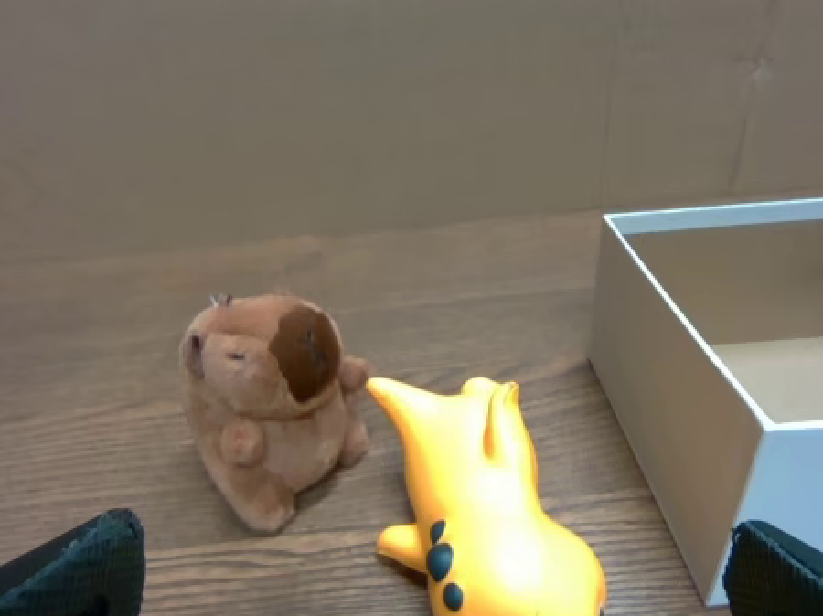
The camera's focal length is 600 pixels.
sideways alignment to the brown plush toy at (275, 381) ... 0.072 meters left
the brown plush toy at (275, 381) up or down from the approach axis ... down
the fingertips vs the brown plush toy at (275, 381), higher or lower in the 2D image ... lower
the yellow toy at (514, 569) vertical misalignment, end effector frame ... 0.088 meters down
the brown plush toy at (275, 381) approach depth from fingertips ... 0.152 meters
